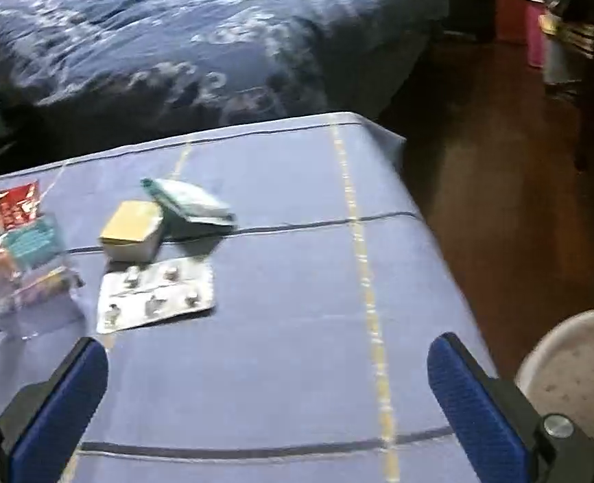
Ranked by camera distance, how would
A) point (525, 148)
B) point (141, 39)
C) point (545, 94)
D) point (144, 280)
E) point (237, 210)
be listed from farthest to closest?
point (545, 94) > point (525, 148) > point (141, 39) > point (237, 210) > point (144, 280)

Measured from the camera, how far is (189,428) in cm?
19.0

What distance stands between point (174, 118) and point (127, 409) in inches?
17.52

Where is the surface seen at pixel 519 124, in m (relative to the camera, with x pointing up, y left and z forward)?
(0.448, -0.885, 1.453)

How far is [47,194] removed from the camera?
0.393 m

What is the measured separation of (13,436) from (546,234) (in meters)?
1.171

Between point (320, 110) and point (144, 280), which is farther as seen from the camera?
point (320, 110)

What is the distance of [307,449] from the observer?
0.583ft

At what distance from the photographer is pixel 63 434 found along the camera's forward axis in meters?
0.075

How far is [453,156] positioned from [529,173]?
26.6cm

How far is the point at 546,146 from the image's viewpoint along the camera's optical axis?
1312 millimetres

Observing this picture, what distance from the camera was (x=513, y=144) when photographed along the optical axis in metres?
1.340

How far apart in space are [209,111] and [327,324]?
0.383 metres

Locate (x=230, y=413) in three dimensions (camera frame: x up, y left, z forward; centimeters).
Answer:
(-8.6, 3.2, 19.5)

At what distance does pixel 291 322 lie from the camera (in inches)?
9.33

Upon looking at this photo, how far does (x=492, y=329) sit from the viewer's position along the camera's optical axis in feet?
2.604

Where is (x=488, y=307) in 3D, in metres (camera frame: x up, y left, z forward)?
(-0.145, -0.414, 0.840)

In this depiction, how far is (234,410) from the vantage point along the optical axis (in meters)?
0.196

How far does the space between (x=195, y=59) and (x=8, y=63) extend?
46.4cm

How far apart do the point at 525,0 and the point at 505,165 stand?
1271mm

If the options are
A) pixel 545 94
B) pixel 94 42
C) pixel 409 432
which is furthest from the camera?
pixel 545 94

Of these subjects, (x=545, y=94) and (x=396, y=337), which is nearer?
(x=396, y=337)

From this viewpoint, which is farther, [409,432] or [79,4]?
[79,4]
